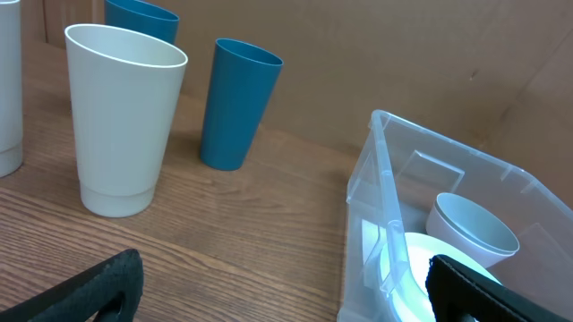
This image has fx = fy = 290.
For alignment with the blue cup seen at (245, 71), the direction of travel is left.
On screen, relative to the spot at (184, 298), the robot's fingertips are higher.
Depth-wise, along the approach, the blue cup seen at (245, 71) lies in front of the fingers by 28.1 cm.
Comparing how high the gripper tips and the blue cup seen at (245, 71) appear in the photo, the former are lower.
